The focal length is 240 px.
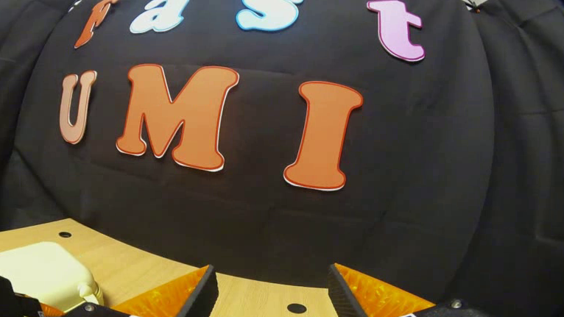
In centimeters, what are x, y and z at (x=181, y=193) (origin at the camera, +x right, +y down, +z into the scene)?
(-27.6, 11.0, 60.2)

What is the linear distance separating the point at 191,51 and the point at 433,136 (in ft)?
2.384

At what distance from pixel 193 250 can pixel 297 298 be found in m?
0.351

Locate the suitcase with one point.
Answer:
[36, 271]

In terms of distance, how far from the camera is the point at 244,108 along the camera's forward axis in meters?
0.568

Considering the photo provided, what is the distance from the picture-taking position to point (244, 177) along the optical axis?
1.929 ft

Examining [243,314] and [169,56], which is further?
[169,56]

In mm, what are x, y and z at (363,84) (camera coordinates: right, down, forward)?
(209, -213, 553)

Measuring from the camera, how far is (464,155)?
1.811ft

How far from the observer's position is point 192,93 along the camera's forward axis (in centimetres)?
56.7

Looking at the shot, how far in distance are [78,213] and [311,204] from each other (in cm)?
86.4

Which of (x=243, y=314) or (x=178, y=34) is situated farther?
(x=178, y=34)

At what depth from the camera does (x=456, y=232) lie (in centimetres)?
56.8

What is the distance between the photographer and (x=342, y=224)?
1.944ft

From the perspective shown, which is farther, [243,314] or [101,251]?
[101,251]

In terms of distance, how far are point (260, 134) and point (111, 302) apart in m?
0.613

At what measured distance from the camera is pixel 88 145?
597mm

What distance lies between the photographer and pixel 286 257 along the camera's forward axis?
61.4 centimetres
